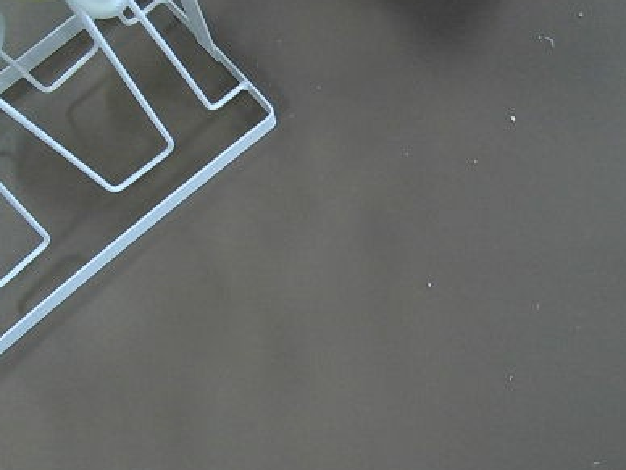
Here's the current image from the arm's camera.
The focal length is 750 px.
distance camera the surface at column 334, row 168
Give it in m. 0.437
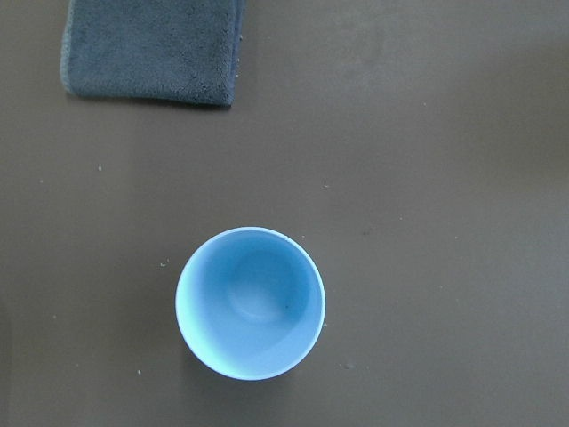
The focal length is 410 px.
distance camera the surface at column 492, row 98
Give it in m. 0.295
